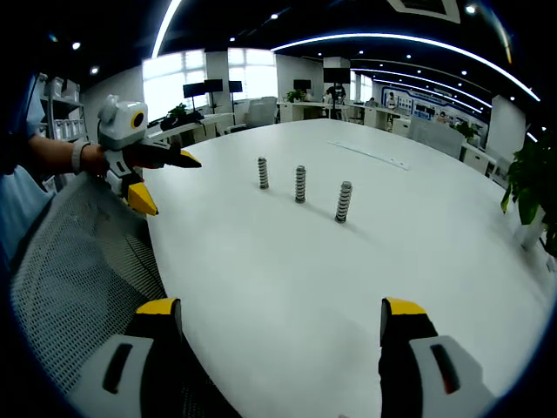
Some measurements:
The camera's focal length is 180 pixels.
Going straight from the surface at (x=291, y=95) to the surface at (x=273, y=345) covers 189.5 in.
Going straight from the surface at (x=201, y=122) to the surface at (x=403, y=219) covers 88.3 in.
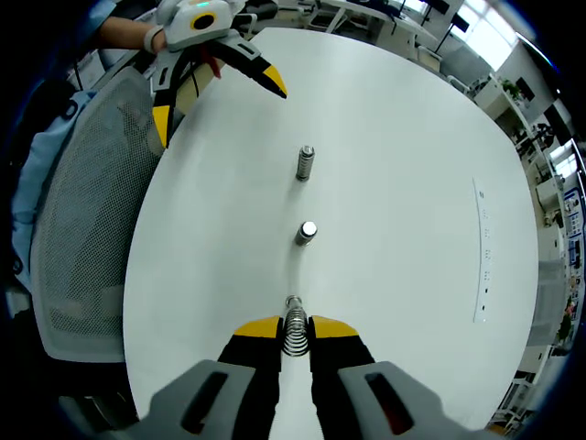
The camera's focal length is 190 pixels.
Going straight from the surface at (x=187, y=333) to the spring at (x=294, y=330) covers 6.8 in.
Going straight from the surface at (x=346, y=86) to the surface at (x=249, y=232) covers 12.8 in.
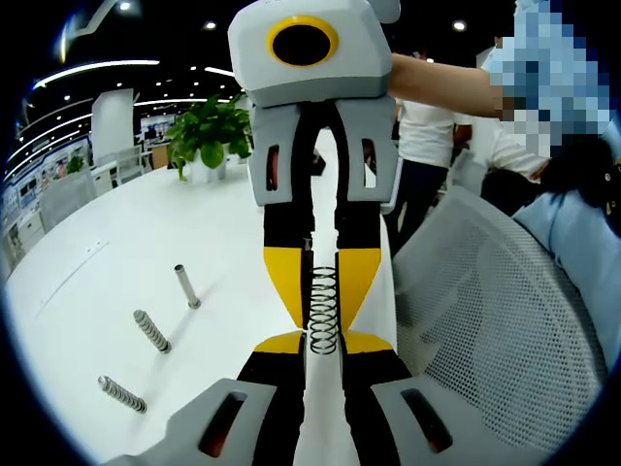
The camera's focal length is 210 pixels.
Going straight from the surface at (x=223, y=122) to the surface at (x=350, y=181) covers 23.4 in.
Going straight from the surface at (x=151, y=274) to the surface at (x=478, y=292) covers 17.0 in.
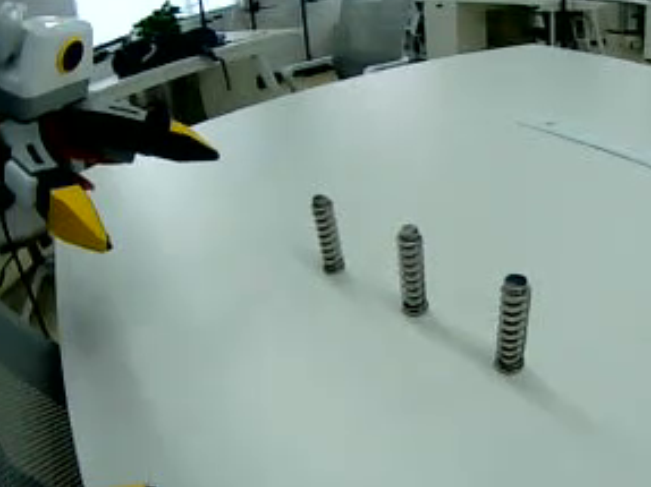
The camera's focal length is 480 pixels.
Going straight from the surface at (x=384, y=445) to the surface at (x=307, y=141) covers 18.6 in.
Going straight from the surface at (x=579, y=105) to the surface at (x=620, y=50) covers 203.7 in.
